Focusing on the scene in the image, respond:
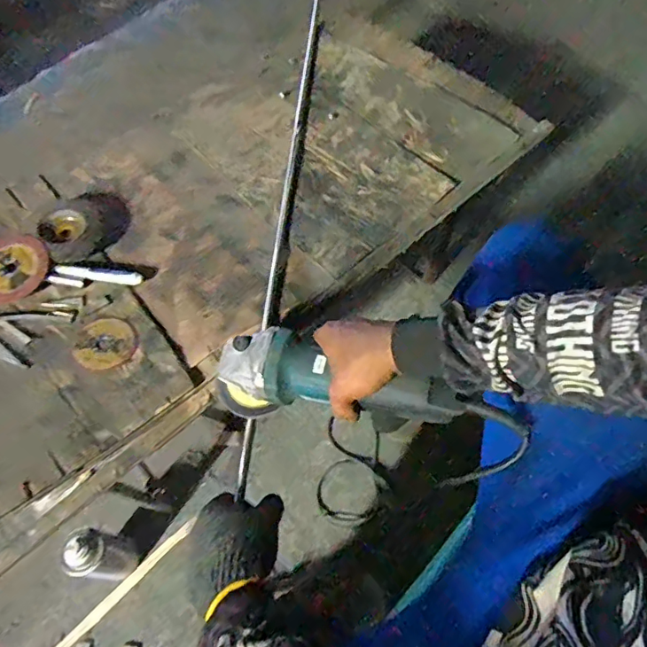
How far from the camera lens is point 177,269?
0.665 m

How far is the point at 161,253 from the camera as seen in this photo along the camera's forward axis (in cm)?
67.4

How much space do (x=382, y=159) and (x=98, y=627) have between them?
2.801ft

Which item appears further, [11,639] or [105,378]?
[11,639]

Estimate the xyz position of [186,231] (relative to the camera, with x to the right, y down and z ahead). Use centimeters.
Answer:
(-18.5, -12.4, 69.6)

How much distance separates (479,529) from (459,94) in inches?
26.32

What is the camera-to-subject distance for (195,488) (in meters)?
0.873

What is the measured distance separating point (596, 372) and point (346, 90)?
633 millimetres

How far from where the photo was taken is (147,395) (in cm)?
58.0

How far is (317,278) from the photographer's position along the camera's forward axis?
0.662 metres

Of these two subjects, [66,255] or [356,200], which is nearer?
[66,255]

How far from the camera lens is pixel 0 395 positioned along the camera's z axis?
1.794 ft

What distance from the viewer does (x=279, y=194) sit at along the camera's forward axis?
2.370 feet

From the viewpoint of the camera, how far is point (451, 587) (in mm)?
416

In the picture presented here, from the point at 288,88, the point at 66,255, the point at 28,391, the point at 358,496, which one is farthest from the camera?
the point at 358,496

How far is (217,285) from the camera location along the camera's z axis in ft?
2.157

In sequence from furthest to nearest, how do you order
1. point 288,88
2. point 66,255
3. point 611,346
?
point 288,88, point 66,255, point 611,346

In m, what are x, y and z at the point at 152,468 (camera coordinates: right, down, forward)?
(-0.272, 0.230, 0.817)

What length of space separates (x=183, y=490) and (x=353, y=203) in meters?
0.537

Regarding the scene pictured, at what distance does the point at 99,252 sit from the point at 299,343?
1.044 ft

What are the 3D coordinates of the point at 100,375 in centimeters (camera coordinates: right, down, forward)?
(-25.2, 5.9, 58.2)

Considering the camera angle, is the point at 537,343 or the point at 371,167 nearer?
the point at 537,343

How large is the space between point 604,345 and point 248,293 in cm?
42.3
